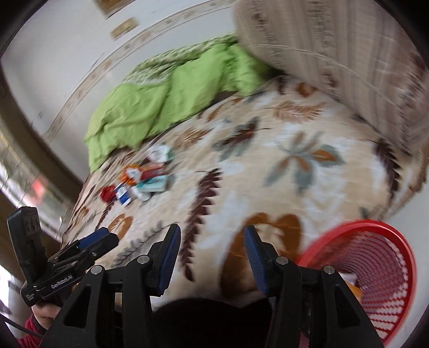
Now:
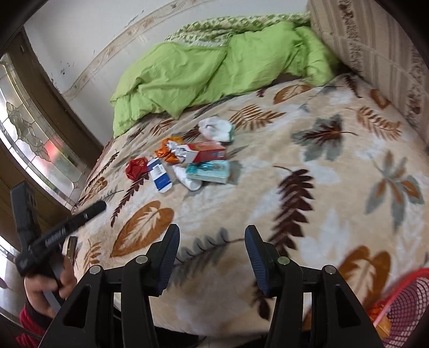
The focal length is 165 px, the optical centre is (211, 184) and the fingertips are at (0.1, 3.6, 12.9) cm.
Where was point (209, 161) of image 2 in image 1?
[152, 178]
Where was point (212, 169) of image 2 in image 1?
[153, 183]
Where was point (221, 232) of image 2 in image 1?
[159, 223]
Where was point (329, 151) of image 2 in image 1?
[240, 149]
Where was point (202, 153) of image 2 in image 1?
[145, 173]
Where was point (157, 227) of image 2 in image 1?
[123, 230]
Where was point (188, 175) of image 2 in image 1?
[138, 190]
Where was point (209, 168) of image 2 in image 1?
[152, 182]
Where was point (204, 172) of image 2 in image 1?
[148, 185]
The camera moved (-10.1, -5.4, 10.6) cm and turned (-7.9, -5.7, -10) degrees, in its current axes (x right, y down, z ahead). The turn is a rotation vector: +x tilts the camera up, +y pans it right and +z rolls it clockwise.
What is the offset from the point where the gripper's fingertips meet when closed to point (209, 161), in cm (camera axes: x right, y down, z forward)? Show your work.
Same point in image 1: (152, 178)
Lens distortion: too large to triangulate
Estimated depth ≈ 31.9 cm
Right of the camera = (x - centre x) · depth / focal length = (209 - 211) · 31.9 / 165 = -0.4 cm
Down from the camera = (y - centre y) · depth / focal length = (161 - 184) · 31.9 / 165 = -4.4 cm
From the fingertips = (right, down, depth) - fingertips = (-0.4, -4.4, 31.9) - (0.1, 3.6, 12.9) = (-0.5, -8.0, 19.0) cm
If I closed now, would that point be between the fingertips? no
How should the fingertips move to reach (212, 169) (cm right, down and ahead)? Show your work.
Same point in image 1: (153, 183)
Lens distortion: too large to triangulate
Estimated depth ≈ 29.7 cm
Right of the camera = (x - centre x) · depth / focal length = (212 - 211) · 29.7 / 165 = 0.2 cm
Down from the camera = (y - centre y) · depth / focal length = (169 - 184) · 29.7 / 165 = -2.7 cm
From the fingertips = (right, down, depth) - fingertips = (0.2, -2.7, 29.7) - (0.1, 3.6, 12.9) = (0.1, -6.3, 16.8) cm
If I closed now, would that point be between the fingertips? no
